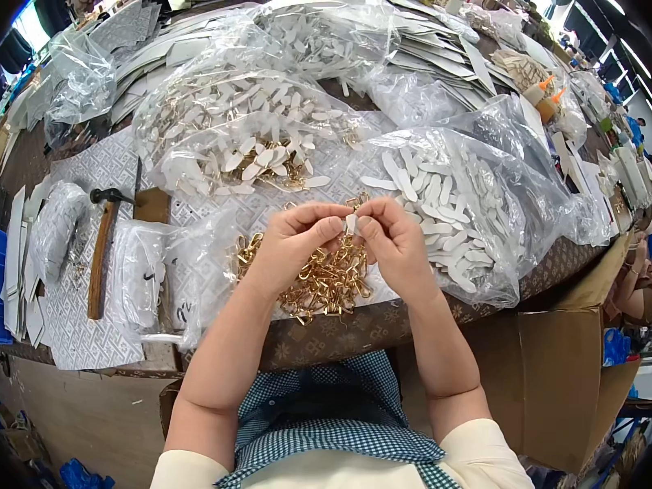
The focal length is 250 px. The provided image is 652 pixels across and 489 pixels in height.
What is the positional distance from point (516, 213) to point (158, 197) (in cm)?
69.5

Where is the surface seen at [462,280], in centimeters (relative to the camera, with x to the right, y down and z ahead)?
(22.3, 5.9, 36.1)

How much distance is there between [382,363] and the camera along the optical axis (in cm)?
47.1

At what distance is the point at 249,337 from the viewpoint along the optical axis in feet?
0.88

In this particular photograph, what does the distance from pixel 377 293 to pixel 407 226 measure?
0.434 feet

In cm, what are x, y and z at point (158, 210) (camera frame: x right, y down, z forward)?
(-28.1, -5.7, 34.8)

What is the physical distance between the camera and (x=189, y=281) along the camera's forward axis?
0.33m

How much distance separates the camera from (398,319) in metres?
0.35

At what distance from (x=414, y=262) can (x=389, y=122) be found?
1.071ft

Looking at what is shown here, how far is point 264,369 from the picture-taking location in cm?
31.5

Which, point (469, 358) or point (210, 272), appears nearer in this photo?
point (469, 358)

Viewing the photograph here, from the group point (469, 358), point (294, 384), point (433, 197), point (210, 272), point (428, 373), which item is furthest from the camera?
point (294, 384)

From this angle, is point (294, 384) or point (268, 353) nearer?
point (268, 353)

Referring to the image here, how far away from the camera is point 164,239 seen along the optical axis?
0.944 feet

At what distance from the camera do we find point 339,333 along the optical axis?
0.34m

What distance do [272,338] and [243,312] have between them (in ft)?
0.29

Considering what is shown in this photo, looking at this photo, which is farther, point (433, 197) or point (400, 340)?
point (433, 197)

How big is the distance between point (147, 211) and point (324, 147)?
32.9 cm

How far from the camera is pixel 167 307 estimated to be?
1.029 feet

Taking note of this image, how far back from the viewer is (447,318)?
0.867 feet

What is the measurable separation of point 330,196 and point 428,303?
8.67 inches

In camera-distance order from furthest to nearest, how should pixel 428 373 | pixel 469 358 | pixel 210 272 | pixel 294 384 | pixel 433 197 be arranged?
pixel 294 384 → pixel 433 197 → pixel 210 272 → pixel 428 373 → pixel 469 358

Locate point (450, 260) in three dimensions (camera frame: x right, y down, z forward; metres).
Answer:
(0.200, 0.026, 0.366)
